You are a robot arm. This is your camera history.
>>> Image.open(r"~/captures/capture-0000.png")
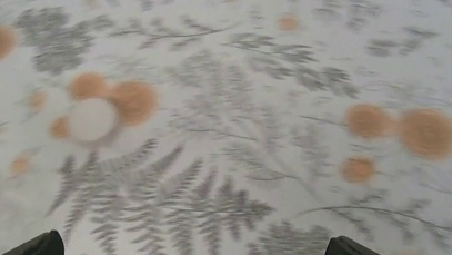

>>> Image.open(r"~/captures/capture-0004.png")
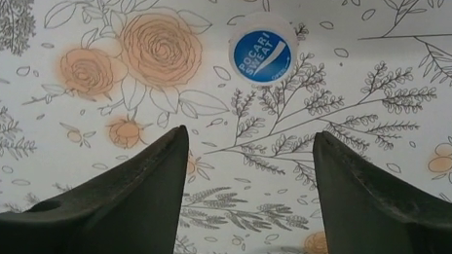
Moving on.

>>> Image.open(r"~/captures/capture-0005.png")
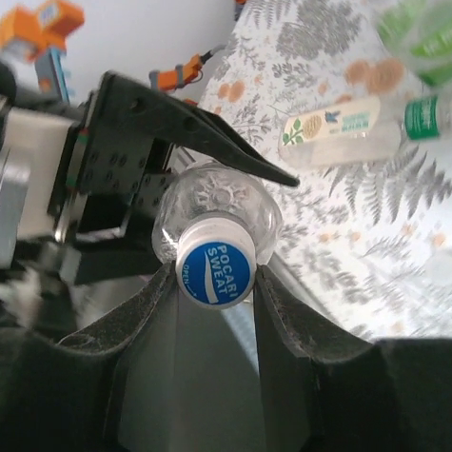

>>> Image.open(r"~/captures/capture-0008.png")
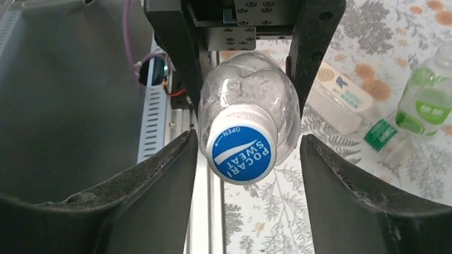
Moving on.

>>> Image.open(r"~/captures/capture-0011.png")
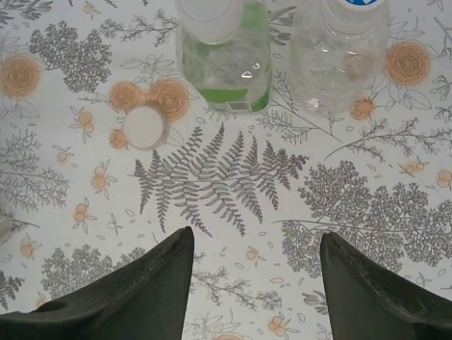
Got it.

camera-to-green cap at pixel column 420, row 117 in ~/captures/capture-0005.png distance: 34.4 centimetres.
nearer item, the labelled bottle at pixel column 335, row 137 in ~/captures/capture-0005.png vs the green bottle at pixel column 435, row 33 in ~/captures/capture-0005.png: The green bottle.
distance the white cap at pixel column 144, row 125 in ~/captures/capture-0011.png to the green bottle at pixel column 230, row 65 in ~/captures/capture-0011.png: 14.3 centimetres.
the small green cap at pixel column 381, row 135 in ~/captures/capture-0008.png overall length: 3.9 centimetres.
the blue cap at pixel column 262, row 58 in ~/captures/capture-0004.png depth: 16.3 centimetres.
